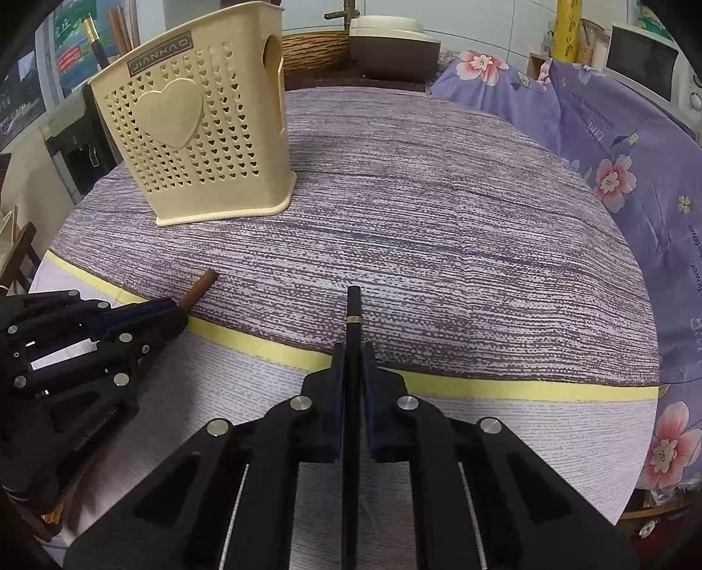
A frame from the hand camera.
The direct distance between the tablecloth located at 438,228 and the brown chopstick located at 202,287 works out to 6 inches.
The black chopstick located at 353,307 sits 6 inches from the camera.
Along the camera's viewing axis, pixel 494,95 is 19 inches out.
